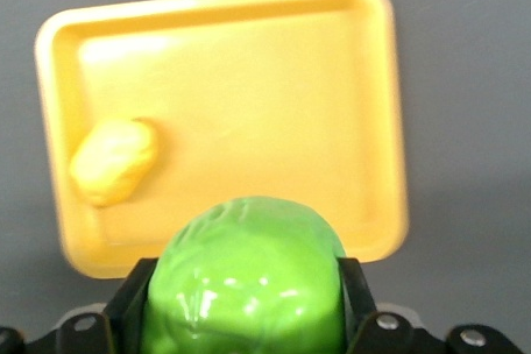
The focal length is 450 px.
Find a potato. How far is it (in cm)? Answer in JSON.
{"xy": [114, 160], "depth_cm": 41.6}
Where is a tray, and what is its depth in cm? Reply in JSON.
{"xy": [277, 100], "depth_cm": 44.6}
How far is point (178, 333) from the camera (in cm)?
12.4
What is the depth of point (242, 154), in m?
0.45
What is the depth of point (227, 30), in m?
0.44
